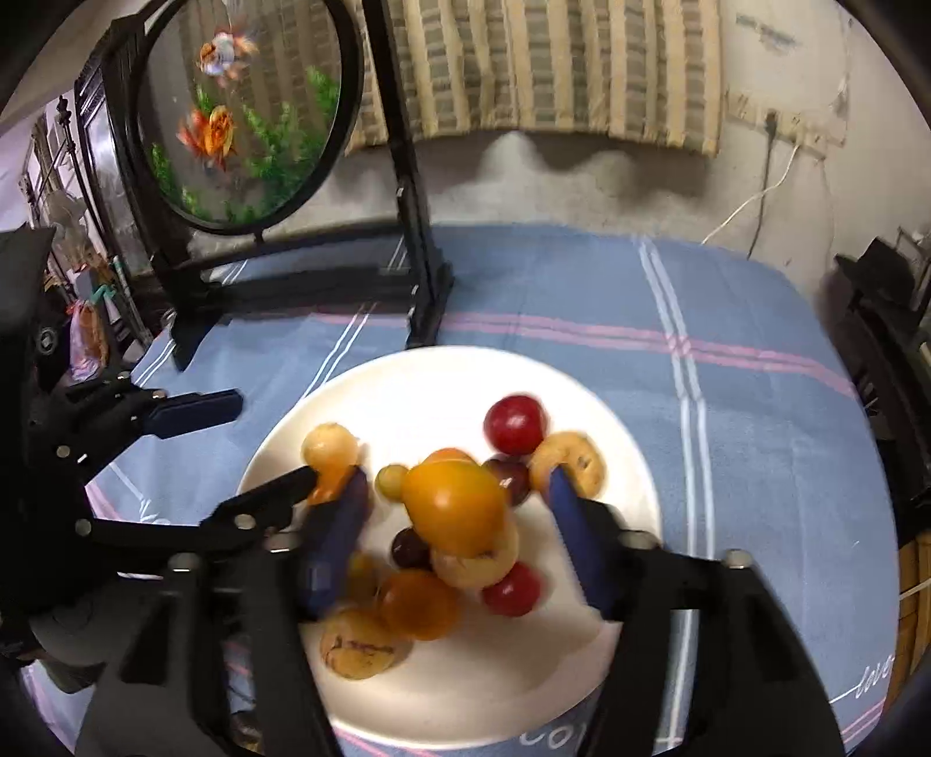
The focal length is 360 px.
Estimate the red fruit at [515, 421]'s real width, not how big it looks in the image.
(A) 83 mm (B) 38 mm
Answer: (B) 38 mm
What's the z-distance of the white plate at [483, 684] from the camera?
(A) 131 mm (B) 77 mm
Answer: (A) 131 mm
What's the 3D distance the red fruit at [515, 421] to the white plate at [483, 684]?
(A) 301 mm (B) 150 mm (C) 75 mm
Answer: (B) 150 mm
